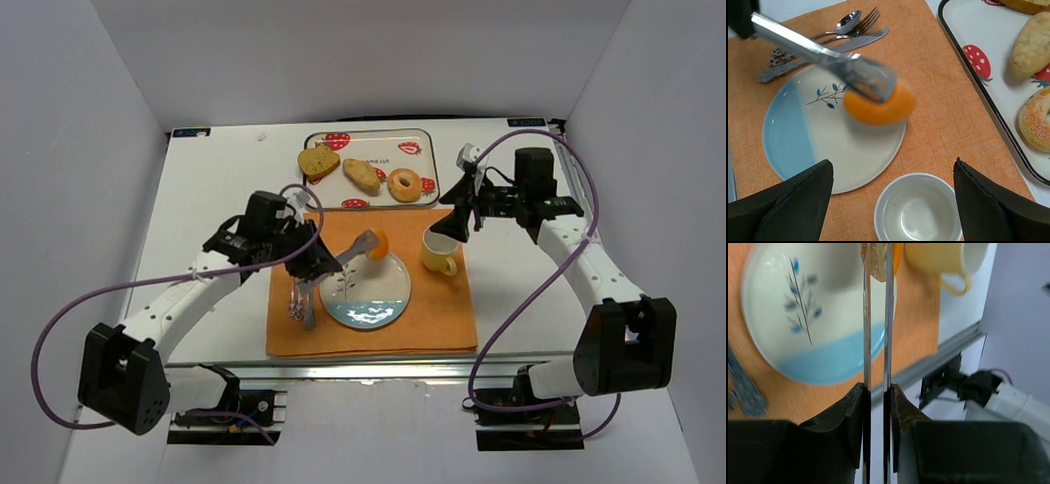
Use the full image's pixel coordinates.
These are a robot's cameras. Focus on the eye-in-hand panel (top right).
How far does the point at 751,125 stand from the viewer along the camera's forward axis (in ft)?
1.29

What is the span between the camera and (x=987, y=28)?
1.374 feet

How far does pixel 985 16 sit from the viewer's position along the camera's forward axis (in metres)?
0.43

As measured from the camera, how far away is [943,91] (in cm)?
37.4

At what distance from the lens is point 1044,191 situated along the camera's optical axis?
0.30m

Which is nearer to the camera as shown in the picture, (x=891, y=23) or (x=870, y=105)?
(x=870, y=105)

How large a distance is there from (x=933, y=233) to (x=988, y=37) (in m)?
0.32

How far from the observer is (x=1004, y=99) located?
0.37 m

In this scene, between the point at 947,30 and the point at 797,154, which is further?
the point at 947,30

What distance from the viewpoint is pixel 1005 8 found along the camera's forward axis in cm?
43.0

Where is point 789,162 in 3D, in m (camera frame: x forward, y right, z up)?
(0.358, -0.138, -0.059)

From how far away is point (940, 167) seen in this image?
1.089 feet

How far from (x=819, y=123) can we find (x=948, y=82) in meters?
0.20

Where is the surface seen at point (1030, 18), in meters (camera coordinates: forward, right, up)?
(0.388, 0.218, 0.157)

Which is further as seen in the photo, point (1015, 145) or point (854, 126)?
point (854, 126)

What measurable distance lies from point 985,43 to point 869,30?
0.19m

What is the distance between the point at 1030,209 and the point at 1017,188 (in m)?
0.26
